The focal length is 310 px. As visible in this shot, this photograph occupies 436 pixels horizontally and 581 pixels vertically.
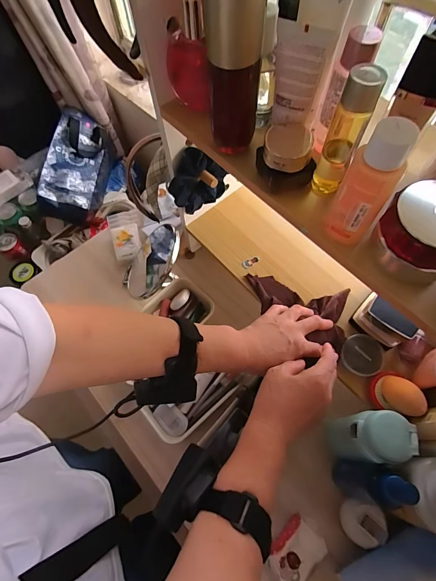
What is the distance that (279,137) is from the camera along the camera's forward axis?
0.308 metres

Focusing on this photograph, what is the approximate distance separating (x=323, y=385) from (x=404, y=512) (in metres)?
0.194

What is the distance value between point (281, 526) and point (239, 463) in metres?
0.268

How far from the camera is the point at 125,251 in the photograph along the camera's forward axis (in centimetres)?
63.7

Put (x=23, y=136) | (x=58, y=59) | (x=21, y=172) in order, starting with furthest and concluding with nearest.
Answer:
1. (x=23, y=136)
2. (x=21, y=172)
3. (x=58, y=59)

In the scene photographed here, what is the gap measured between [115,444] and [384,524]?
0.473 meters

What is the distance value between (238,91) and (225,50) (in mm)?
60

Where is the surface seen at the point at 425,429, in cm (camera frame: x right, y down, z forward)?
(24.9, 16.7, 37.6)

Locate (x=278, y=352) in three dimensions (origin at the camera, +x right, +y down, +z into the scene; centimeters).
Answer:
(7.4, 7.6, 38.6)

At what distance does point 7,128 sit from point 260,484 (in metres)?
1.417

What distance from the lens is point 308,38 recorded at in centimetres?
24.6

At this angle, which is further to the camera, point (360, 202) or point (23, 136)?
point (23, 136)

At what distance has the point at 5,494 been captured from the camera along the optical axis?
0.324 meters

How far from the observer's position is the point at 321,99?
0.984ft

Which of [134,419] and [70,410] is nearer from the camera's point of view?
[134,419]

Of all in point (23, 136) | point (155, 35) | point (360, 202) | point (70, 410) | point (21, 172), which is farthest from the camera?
point (23, 136)

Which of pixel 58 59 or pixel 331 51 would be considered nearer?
pixel 331 51

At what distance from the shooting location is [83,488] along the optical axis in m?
0.408

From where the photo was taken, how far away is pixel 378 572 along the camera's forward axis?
39.4 centimetres

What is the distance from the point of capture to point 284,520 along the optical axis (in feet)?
1.519

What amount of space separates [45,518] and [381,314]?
46.9 cm

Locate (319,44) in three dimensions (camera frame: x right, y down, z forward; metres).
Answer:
(0.080, -0.195, 0.248)

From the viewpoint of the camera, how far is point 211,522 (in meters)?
0.255
